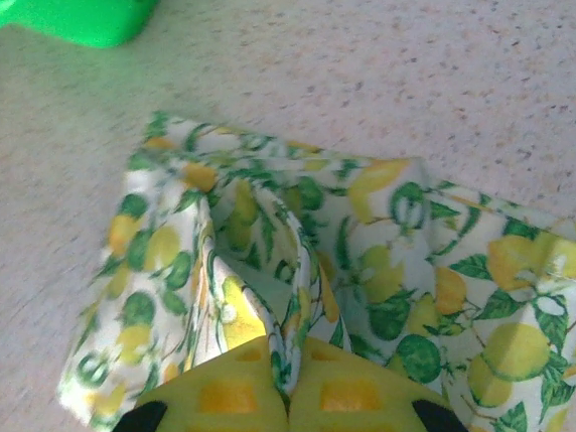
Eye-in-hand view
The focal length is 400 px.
true distance point 129,174 to point 409,295:
6.1 inches.
point 495,254 z-depth:
6.5 inches.
point 409,295 depth value:
6.4 inches.
point 463,9 depth estimate:
7.6 inches.
3D distance between point 569,414 and point 475,64:
6.3 inches.
nearest pick (point 569,414, point 129,174):
Point 569,414.
point 58,312 camera distance:
10.7 inches.
